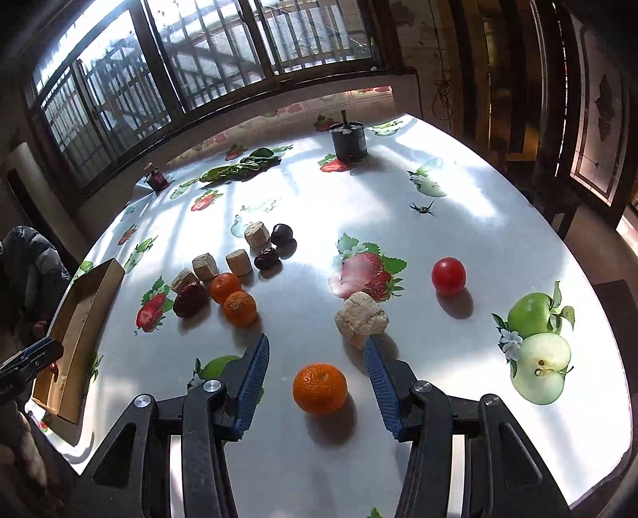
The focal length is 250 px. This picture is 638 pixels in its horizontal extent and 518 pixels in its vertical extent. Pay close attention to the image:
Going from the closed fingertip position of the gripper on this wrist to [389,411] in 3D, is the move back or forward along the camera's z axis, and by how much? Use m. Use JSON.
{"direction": "back", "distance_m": 0.059}

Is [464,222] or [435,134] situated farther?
[435,134]

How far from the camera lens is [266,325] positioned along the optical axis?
21.2cm

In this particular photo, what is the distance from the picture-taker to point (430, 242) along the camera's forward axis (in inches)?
8.90

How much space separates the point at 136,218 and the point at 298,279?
1.969ft

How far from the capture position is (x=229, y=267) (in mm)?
257

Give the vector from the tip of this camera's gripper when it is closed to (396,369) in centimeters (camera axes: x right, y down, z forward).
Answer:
(2.9, -0.2, -4.7)

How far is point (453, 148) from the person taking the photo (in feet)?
0.919

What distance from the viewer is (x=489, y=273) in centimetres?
18.1

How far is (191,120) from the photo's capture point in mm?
1136

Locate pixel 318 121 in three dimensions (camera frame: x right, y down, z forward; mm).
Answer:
(9, -417, 569)

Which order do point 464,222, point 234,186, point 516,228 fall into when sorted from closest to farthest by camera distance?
point 516,228 → point 464,222 → point 234,186

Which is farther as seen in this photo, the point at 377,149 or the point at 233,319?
the point at 377,149

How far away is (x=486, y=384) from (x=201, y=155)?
84.2cm

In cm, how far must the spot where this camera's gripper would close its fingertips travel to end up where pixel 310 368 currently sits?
3.0

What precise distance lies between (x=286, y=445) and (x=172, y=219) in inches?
18.19

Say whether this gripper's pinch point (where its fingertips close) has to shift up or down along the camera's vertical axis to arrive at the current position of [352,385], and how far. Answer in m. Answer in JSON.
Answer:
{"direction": "down", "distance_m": 0.041}

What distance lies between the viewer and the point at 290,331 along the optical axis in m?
0.203

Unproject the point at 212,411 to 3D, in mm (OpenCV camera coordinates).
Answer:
(-33, 43, 64)

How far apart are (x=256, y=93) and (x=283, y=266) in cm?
133.6

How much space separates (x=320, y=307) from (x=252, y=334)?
0.066 m

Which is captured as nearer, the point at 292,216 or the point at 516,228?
the point at 516,228

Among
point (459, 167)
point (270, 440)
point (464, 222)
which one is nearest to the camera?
point (270, 440)

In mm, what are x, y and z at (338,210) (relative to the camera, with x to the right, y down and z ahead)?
(29, -80, 297)

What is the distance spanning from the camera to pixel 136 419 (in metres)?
0.051

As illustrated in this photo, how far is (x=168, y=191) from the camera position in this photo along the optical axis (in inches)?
23.15
